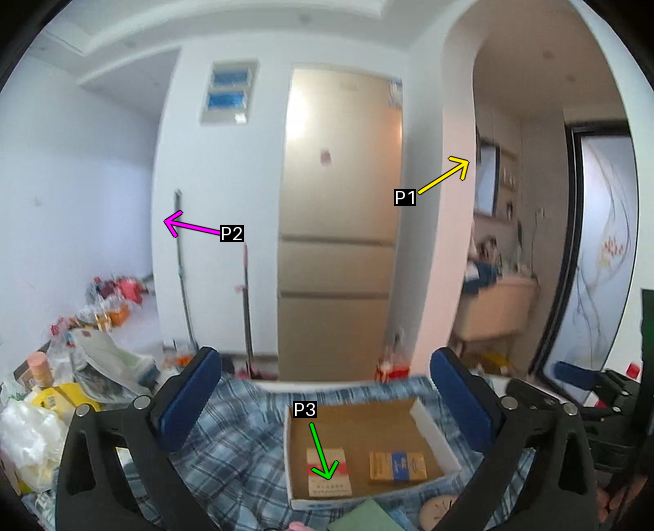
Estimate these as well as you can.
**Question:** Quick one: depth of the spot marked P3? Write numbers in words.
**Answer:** ten inches

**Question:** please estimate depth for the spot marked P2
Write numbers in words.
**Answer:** fifty-five inches

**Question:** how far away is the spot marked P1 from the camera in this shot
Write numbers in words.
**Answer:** forty-four inches

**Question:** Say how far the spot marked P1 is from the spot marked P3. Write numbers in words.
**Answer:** fifty-seven inches

